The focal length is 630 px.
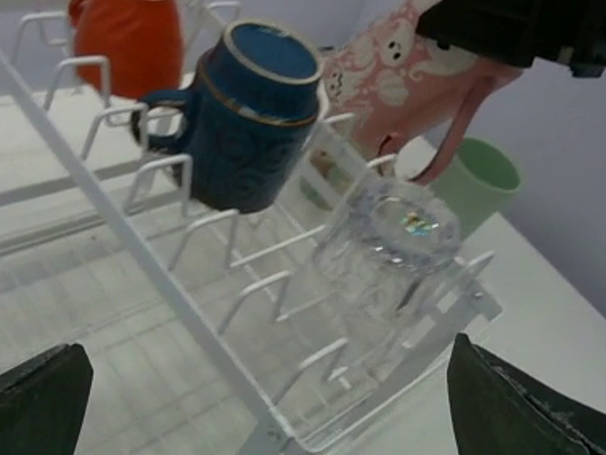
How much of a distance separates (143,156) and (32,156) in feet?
1.133

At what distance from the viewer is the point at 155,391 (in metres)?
0.491

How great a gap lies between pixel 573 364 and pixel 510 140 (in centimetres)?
33.4

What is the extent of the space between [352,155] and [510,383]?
10.80 inches

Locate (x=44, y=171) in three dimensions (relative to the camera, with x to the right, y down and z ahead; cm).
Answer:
(-25.0, -5.4, 60.6)

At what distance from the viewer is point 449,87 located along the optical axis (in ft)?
1.325

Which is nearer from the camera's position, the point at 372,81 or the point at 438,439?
the point at 372,81

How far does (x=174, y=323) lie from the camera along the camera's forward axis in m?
0.543

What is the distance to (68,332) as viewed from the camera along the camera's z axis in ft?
1.632

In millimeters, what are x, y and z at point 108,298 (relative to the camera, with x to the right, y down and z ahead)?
(-168, 61, 534)

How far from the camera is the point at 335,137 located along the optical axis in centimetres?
38.5

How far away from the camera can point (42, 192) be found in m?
0.460

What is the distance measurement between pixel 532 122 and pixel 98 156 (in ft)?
1.875

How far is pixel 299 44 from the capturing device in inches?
12.57

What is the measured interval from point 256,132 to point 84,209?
13.55 inches

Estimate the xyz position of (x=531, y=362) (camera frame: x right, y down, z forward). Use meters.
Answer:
(0.254, 0.150, 0.689)

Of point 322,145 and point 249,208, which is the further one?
point 322,145

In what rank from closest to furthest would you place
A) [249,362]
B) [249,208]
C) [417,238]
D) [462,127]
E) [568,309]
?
[417,238], [249,208], [462,127], [249,362], [568,309]

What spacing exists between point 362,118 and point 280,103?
15.9 centimetres

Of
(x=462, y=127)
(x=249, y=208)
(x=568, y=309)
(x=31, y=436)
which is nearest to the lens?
(x=31, y=436)

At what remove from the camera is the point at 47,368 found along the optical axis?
0.121 m

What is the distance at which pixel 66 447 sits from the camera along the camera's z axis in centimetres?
13.1

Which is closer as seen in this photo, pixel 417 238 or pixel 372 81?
pixel 417 238
